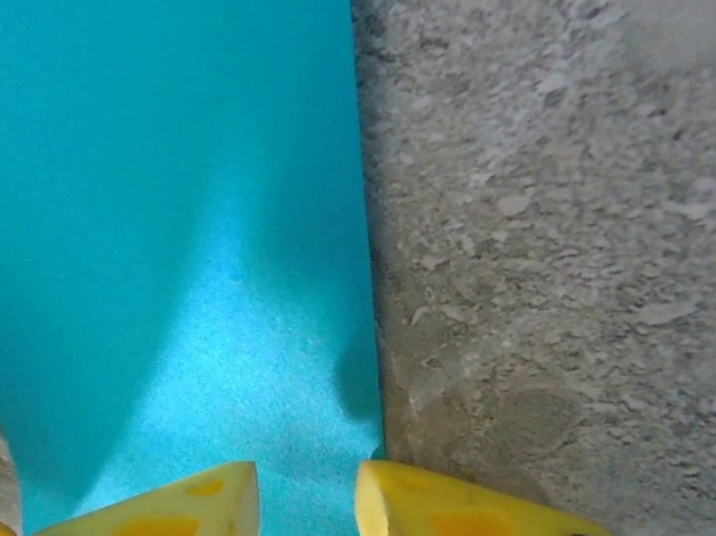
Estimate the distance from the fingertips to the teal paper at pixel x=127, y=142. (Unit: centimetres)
6.9 cm.

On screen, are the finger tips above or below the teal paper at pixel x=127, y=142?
Below.

